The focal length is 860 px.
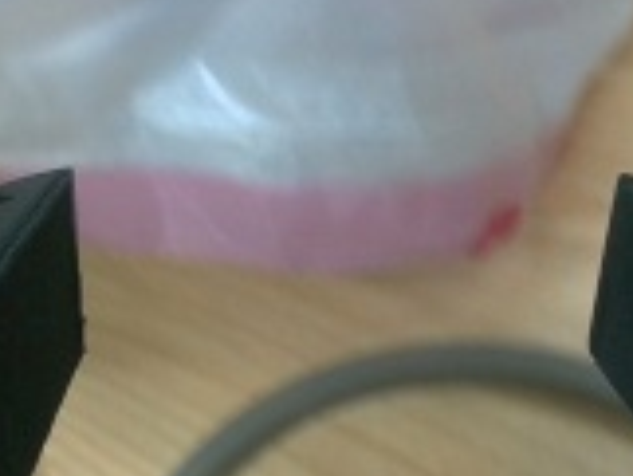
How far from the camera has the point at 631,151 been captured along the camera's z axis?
271 mm

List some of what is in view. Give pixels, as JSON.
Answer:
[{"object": "grey ring", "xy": [308, 446]}]

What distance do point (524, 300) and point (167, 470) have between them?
12.2 cm

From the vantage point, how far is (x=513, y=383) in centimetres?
25.0

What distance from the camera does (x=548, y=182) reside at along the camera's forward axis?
0.903 feet

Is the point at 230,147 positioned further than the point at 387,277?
No

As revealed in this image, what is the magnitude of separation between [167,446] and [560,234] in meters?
0.14

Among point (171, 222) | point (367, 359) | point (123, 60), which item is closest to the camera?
point (123, 60)

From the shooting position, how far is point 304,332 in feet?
0.91

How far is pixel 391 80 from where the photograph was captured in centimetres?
20.1

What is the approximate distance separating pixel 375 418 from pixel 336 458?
1.6cm

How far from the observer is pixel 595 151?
0.902 feet

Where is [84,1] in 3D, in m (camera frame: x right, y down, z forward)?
(-0.050, -0.051, 0.178)

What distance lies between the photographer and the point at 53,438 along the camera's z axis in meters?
0.29

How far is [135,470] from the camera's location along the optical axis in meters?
0.27

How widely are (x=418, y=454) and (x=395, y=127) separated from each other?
9.8cm

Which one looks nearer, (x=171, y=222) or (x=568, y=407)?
(x=171, y=222)

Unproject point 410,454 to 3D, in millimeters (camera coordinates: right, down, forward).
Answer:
(26, 61, 250)
